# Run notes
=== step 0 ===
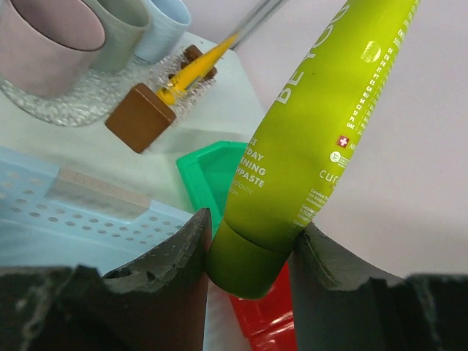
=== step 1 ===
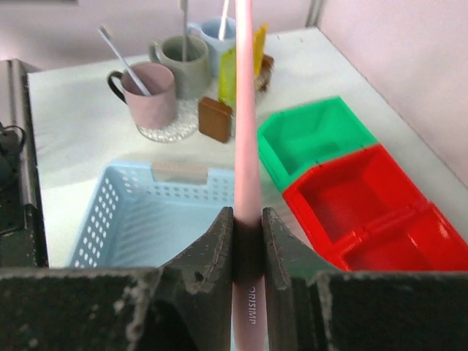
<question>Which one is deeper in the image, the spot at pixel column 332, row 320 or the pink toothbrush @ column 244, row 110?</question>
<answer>The pink toothbrush @ column 244, row 110</answer>
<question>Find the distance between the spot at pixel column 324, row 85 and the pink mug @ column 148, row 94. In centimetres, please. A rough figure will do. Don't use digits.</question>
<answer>Thirty-nine centimetres</answer>
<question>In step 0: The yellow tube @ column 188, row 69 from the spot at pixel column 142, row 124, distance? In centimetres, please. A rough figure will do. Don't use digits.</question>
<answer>Ten centimetres</answer>
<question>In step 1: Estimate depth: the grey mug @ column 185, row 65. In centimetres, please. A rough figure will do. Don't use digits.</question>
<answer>Fifty-eight centimetres</answer>
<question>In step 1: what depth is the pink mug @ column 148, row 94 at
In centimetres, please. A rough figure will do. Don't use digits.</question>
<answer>Fifty-seven centimetres</answer>
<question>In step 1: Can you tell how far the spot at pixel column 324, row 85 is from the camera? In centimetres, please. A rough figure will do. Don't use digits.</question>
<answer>Seventy-one centimetres</answer>
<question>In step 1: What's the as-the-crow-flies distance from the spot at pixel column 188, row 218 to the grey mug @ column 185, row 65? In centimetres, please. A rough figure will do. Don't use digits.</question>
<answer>Twenty-eight centimetres</answer>
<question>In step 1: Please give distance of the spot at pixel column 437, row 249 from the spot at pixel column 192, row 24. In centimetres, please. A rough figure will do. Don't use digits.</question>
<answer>Sixty-two centimetres</answer>
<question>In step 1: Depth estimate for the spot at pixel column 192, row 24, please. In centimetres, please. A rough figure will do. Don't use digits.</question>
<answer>Sixty-six centimetres</answer>
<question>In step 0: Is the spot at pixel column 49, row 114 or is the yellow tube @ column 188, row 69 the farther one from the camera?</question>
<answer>The yellow tube @ column 188, row 69</answer>
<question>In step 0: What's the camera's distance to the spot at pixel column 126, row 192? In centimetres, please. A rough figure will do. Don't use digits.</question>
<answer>Twenty-eight centimetres</answer>
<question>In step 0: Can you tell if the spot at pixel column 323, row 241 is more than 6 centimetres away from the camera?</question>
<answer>Yes</answer>
